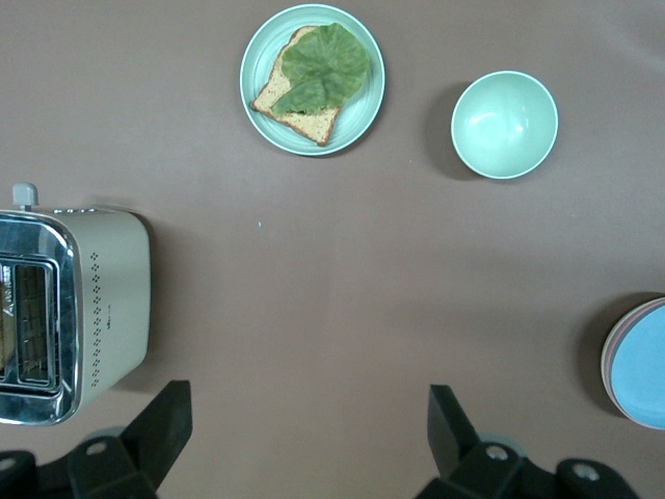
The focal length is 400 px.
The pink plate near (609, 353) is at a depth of 56.0 cm.
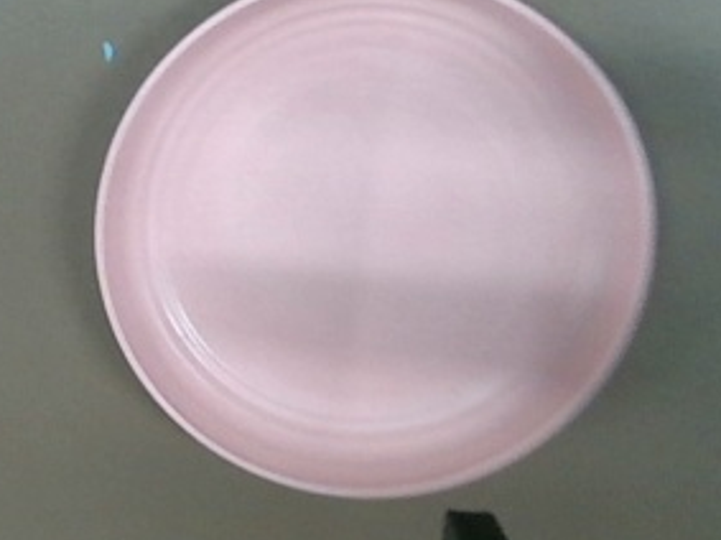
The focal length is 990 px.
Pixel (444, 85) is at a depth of 36.7 cm.
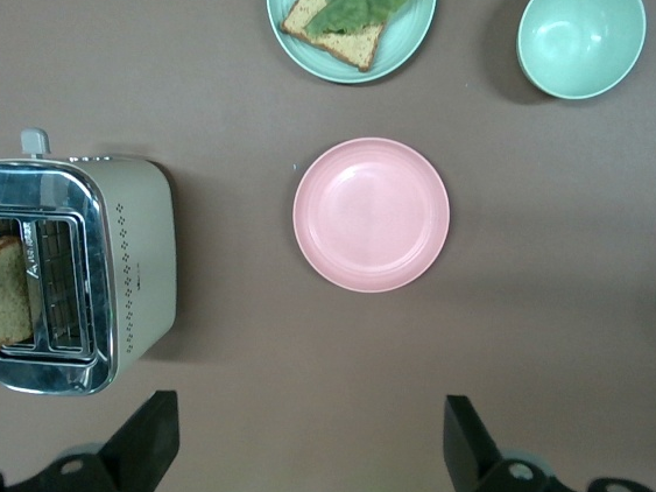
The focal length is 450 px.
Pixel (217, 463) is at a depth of 69.5 cm.
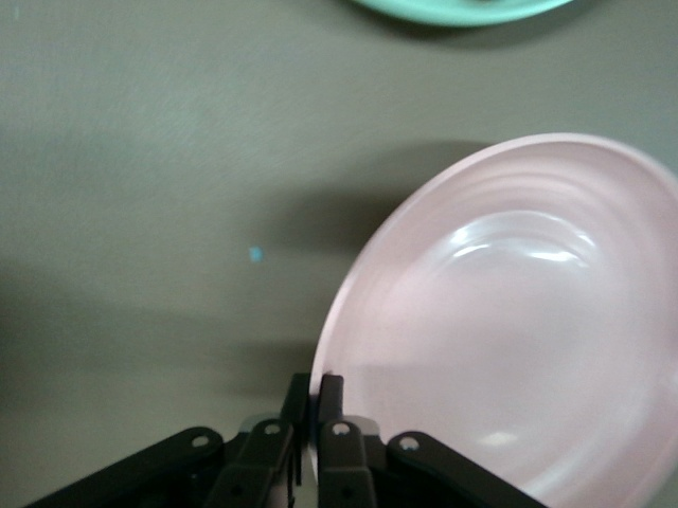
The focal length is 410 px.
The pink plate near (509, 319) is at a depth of 18.0 cm.
